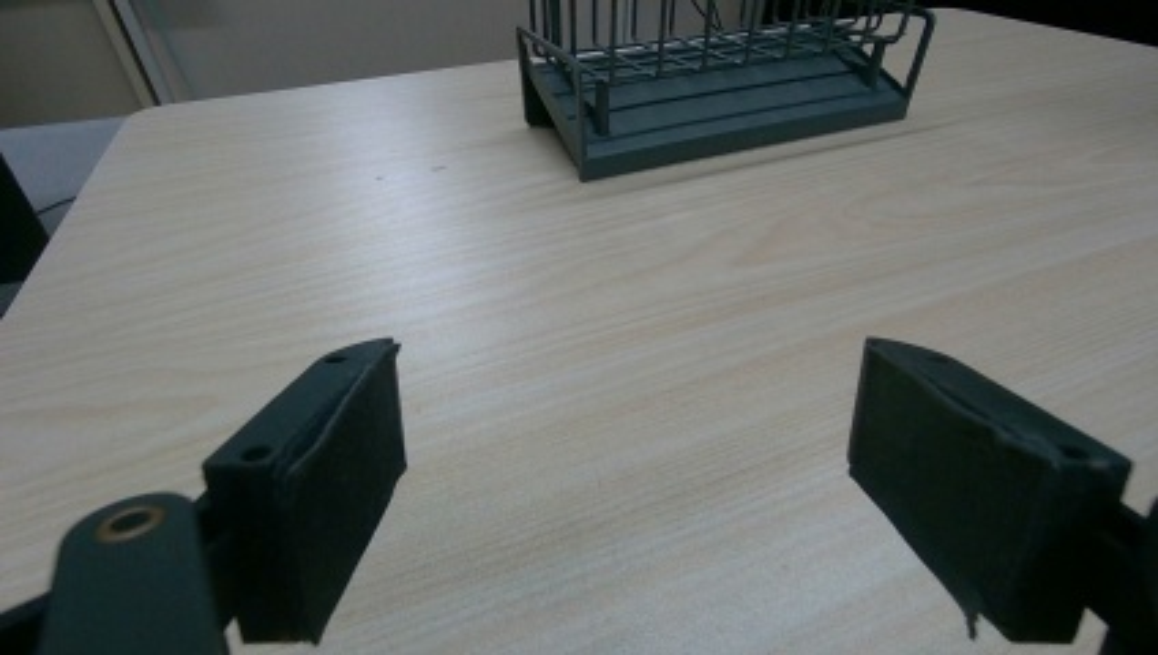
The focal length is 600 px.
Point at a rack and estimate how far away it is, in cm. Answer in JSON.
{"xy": [725, 75], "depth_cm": 37.1}
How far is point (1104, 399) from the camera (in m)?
0.191
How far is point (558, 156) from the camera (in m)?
0.354
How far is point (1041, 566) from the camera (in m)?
0.064
